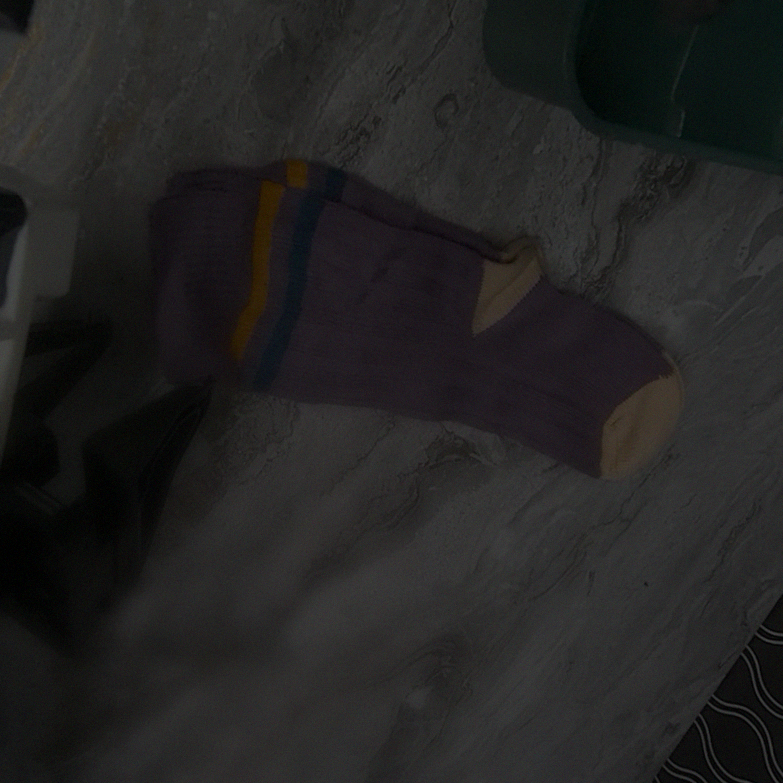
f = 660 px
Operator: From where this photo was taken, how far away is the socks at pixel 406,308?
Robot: roughly 33.2 centimeters
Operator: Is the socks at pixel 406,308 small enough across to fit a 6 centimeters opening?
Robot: no
